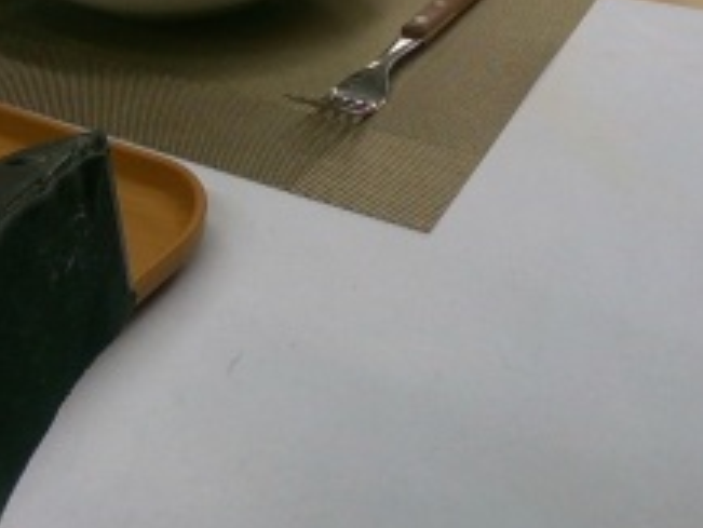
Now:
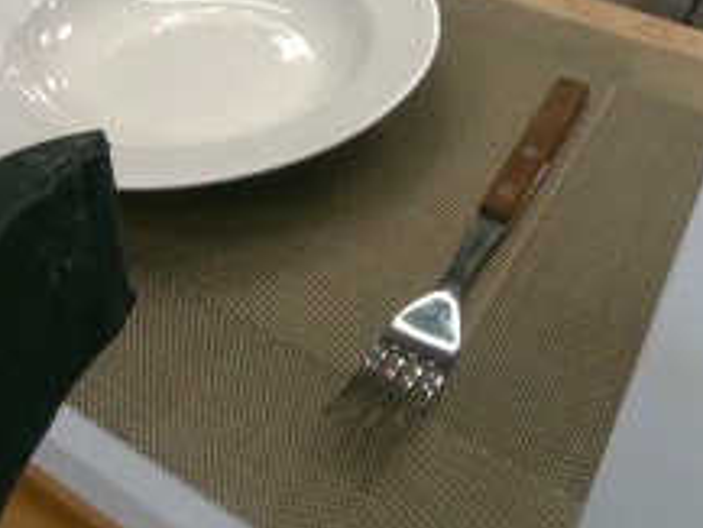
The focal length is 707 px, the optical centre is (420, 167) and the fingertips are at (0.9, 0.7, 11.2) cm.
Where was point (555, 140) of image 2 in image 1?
[462, 3]
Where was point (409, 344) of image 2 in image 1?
[350, 93]
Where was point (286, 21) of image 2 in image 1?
out of view
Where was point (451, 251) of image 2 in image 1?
[381, 51]
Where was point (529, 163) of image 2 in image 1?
[441, 8]
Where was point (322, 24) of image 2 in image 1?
out of view
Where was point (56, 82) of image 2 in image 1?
out of view
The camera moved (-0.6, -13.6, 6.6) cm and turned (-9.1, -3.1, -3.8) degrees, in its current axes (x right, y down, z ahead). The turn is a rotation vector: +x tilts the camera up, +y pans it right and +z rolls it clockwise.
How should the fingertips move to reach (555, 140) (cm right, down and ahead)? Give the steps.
In image 1: (462, 3)
Lens distortion: small
Without the rotation = (462, 3) rotated by (9.1, 3.1, 3.8) degrees = (519, -117)
Shift in y = -117 - 140 = -257 px
Pixels from centre = -117 - 167 = -284 px
Depth = (focal length · move down - pixels from centre · move ahead) / shift = (707 · (-13.6) - (-284) · 6.6) / (-257) = (-9615.2 - (-1874.4)) / (-257) = -7740.8 / (-257) = 30.1 cm
Right of the camera = (x - centre x) · depth / focal length = (555 - 420) · 30.1 / 707 = 5.7 cm
Down from the camera = (y - centre y) · depth / focal length = (140 - 167) · 30.1 / 707 = -1.1 cm
Offset = (right, down, depth) - fingertips = (5.7, -1.1, 30.1) - (0.9, 0.7, 11.2) = (4.8, -1.8, 18.9) cm
Between the fingers? no
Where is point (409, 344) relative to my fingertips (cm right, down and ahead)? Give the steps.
In image 1: (350, 93)
Lens distortion: small
Without the rotation = (350, 93) rotated by (9.1, 3.1, 3.8) degrees = (396, -26)
Shift in y = -26 - 344 = -370 px
Pixels from centre = -26 - 167 = -193 px
Depth = (focal length · move down - pixels from centre · move ahead) / shift = (707 · (-13.6) - (-193) · 6.6) / (-370) = (-9615.2 - (-1273.8)) / (-370) = -8341.4 / (-370) = 22.5 cm
Right of the camera = (x - centre x) · depth / focal length = (409 - 420) · 22.5 / 707 = -0.4 cm
Down from the camera = (y - centre y) · depth / focal length = (344 - 167) · 22.5 / 707 = 5.6 cm
Offset = (right, down, depth) - fingertips = (-0.4, 5.6, 22.5) - (0.9, 0.7, 11.2) = (-1.3, 4.9, 11.3) cm
Between the fingers? no
